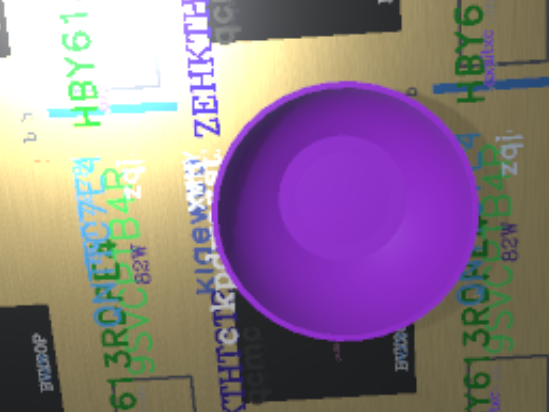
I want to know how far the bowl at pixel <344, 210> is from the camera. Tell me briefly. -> The camera is 14.0 in from the bowl at pixel <344, 210>.
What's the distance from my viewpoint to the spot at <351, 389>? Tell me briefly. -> The camera is 15.1 in from the spot at <351, 389>.
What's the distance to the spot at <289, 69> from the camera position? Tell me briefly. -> It's 13.6 in away.
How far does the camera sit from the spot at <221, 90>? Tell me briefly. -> It's roughly 13.8 in from the lens.
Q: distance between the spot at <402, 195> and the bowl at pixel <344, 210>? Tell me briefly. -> Best guess: 1.2 in.
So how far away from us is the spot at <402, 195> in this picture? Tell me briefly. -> The spot at <402, 195> sits about 13.8 in away.
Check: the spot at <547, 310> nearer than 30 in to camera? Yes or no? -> yes
